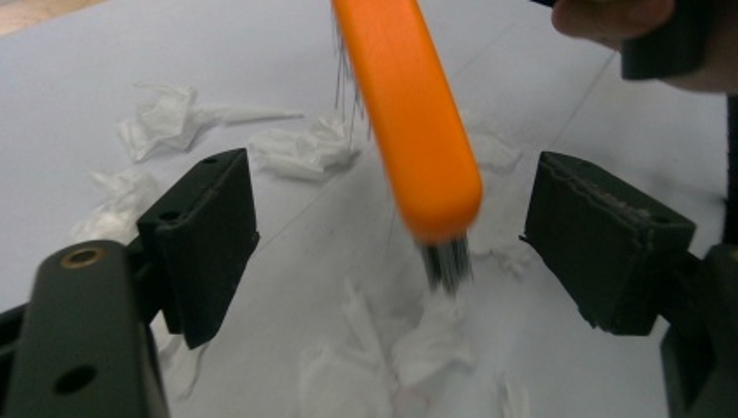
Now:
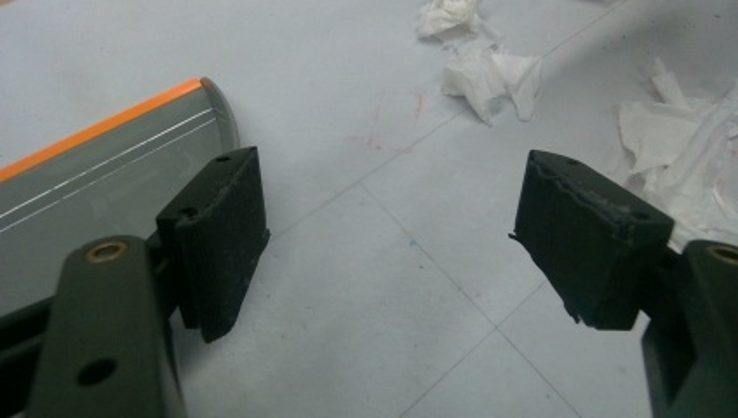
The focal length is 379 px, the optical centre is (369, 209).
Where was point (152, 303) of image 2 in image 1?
on the gripper
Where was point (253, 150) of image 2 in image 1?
on the gripper
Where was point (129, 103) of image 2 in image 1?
out of view
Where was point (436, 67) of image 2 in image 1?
hidden
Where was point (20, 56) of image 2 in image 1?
out of view
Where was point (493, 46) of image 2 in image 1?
hidden
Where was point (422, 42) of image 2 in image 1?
hidden
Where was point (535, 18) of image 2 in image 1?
hidden
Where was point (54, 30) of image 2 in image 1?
out of view
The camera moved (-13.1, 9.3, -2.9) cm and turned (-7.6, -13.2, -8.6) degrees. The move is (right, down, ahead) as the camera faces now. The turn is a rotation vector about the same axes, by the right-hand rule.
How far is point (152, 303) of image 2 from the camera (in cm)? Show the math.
Same point in image 1: it moves with the camera, so can't triangulate
Estimated depth ~ 6.1 cm
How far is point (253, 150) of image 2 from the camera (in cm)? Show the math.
Same point in image 1: it moves with the camera, so can't triangulate
Estimated depth ~ 10.3 cm
